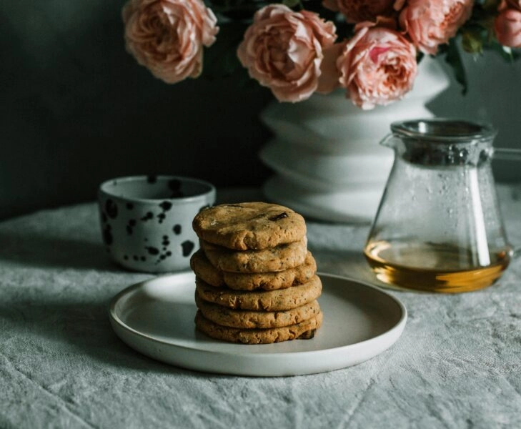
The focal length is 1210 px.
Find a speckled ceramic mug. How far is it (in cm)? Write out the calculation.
Position in the image: (152, 220)
Opposite edges: (102, 233), (214, 203)
Apparent size = sqrt((214 - 102)^2 + (233 - 203)^2) = 116 px
Real size ≈ 8.1 cm
Depth = focal length * real size / apparent size = 1210 * 8.1 / 116 = 84.5 cm
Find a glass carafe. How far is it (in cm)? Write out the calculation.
Position in the image: (439, 209)
Opposite edges: (436, 291), (443, 119)
Apparent size = sqrt((443 - 436)^2 + (291 - 119)^2) = 172 px
Real size ≈ 11.6 cm
Depth = focal length * real size / apparent size = 1210 * 11.6 / 172 = 81.6 cm
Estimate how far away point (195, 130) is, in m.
1.104
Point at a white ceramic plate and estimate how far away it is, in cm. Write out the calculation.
Position in the image: (191, 349)
Opposite edges: (113, 327), (401, 332)
Apparent size = sqrt((401 - 113)^2 + (332 - 327)^2) = 288 px
Real size ≈ 17.3 cm
Depth = focal length * real size / apparent size = 1210 * 17.3 / 288 = 72.7 cm
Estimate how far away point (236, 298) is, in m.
0.695
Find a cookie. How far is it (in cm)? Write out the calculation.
Position in the image: (259, 333)
Opposite edges: (198, 329), (321, 324)
Apparent size = sqrt((321 - 198)^2 + (329 - 324)^2) = 123 px
Real size ≈ 7.2 cm
Depth = focal length * real size / apparent size = 1210 * 7.2 / 123 = 70.8 cm
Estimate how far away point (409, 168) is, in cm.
82.7
